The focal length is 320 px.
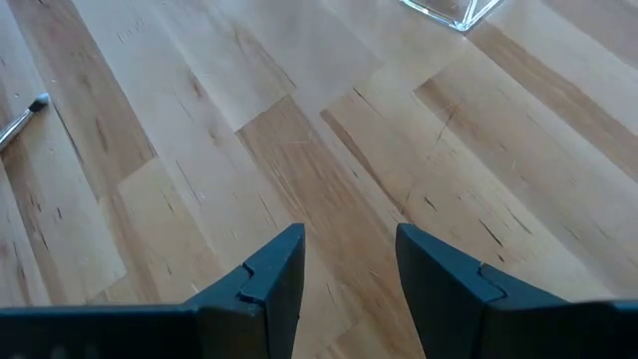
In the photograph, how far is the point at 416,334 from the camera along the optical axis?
5.51 inches

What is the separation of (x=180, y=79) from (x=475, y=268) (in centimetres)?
19.7

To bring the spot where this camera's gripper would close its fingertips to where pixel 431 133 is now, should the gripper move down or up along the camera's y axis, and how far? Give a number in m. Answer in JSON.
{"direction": "up", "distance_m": 0.043}

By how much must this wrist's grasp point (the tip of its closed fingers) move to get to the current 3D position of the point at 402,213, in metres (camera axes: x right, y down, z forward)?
(0.026, -0.003, 0.047)

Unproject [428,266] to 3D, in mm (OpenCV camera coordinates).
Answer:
(25, 21, 82)

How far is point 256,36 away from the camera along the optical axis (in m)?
0.202

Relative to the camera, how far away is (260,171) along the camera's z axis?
0.572ft

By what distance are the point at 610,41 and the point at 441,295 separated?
176 mm

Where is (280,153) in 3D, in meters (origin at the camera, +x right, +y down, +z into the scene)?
(-0.025, -0.015, 0.176)

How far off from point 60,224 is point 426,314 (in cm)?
20.5

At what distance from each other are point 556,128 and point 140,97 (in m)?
0.234

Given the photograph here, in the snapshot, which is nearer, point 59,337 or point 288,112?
point 59,337

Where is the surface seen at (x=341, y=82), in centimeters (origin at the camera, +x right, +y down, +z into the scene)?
(0.8, -5.5, 18.2)

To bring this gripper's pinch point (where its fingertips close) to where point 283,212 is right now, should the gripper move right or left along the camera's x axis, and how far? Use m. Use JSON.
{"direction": "left", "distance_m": 0.032}

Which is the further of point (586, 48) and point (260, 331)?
point (586, 48)

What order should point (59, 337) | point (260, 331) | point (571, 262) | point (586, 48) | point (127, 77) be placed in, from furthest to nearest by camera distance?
point (127, 77), point (586, 48), point (571, 262), point (260, 331), point (59, 337)

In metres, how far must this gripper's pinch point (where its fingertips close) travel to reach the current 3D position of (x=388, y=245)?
0.049

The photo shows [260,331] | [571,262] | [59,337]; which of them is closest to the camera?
[59,337]

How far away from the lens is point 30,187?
0.195 m

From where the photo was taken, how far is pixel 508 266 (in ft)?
0.466

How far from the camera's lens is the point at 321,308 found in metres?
0.149

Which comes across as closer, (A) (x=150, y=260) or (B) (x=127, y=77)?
(A) (x=150, y=260)

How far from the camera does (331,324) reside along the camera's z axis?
147 millimetres

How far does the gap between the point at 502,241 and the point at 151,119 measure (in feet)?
0.665

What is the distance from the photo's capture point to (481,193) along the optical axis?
15.3cm

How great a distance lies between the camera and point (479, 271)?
2.84 inches

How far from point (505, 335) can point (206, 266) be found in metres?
0.143
